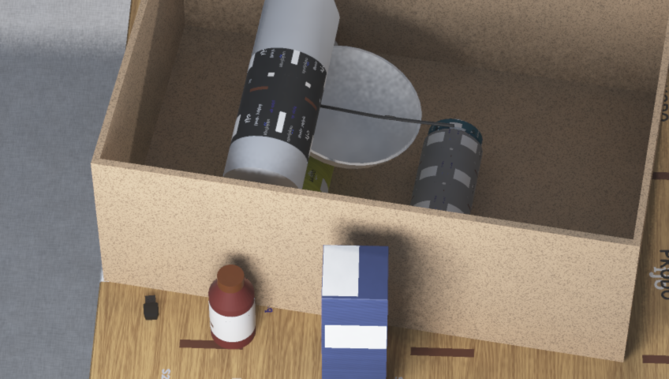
[INFO] distance from camera to the box seen at (354, 311): 3.03 metres
[INFO] lens-to-point at (401, 20) distance: 3.42 metres
[INFO] distance from camera to the bottle seen at (232, 309): 3.15 metres
[INFO] the point at (237, 58) / the box seen at (354, 311) distance: 0.54 metres
[INFO] camera-to-bowl seen at (369, 94) distance: 3.32 metres
[INFO] distance from camera to the point at (237, 58): 3.47 metres
[INFO] the point at (226, 360) depth value: 3.20 metres
